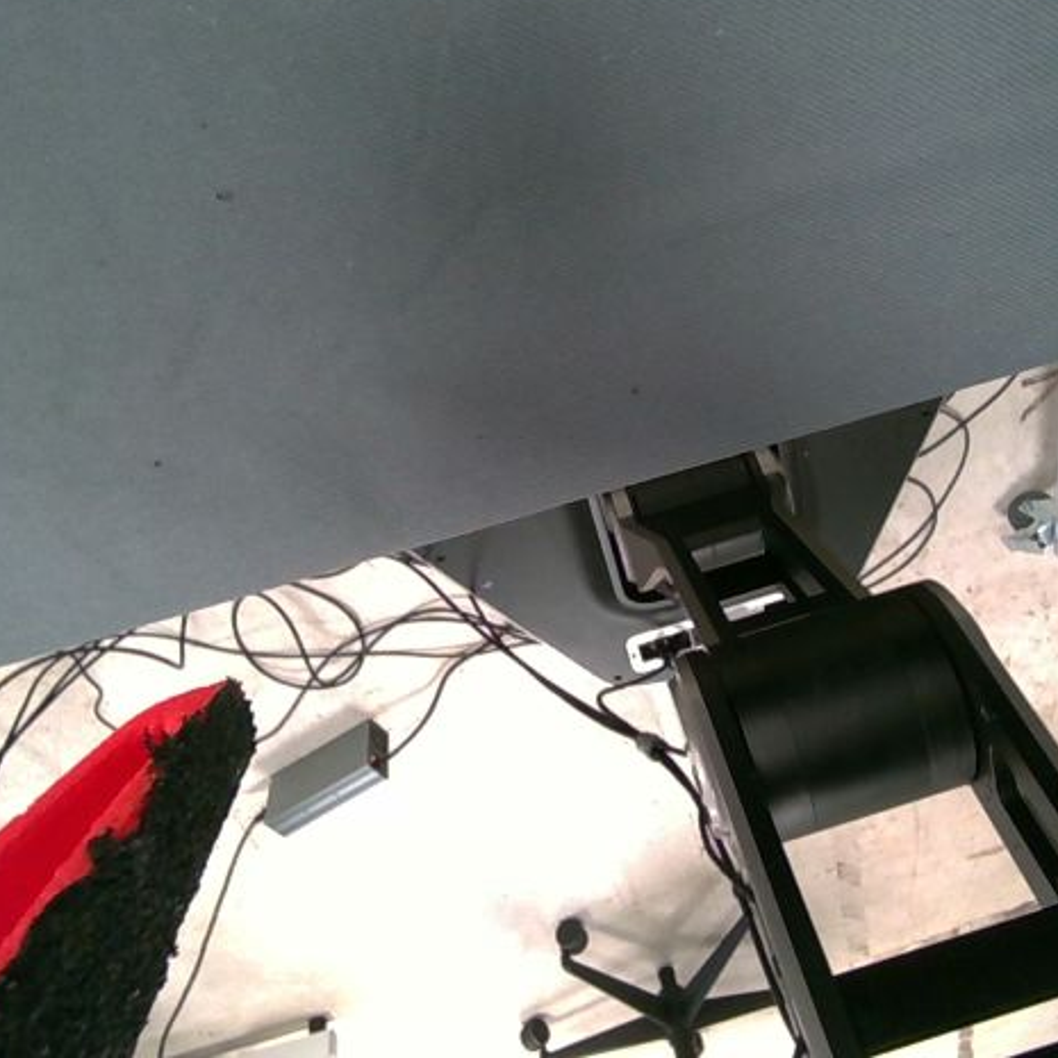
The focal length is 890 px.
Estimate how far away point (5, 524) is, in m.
0.193
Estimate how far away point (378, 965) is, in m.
1.773
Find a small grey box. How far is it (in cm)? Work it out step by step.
Position in the image: (335, 772)
Opposite edges: (267, 811), (385, 743)
Size in the image = sqrt((385 - 267)^2 + (811 - 743)^2) = 136 px
True size ≈ 22.4 cm
Distance from the camera = focal length * true size / size in the image = 890 * 22.4 / 136 = 146.6 cm
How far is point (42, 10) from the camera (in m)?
0.146
